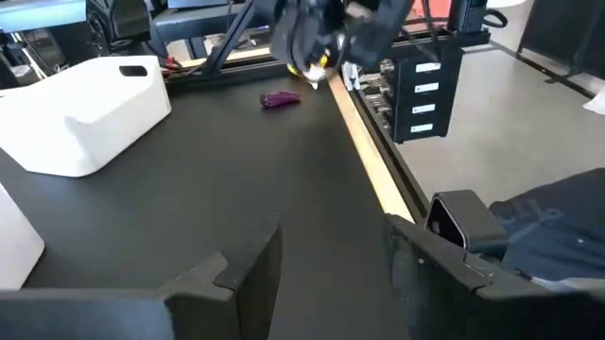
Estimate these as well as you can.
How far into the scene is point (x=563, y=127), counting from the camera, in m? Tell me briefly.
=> Depth: 1.69m.
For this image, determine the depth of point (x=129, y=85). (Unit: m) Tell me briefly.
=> Close to 0.49m.
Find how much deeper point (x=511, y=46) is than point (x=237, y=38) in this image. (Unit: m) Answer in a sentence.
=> Point (x=511, y=46) is 2.18m farther back.
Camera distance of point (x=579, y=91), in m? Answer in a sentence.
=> I'd say 1.97m.
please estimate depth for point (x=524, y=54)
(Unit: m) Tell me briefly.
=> 2.52m from the camera.
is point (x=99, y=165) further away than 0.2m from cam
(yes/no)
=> yes
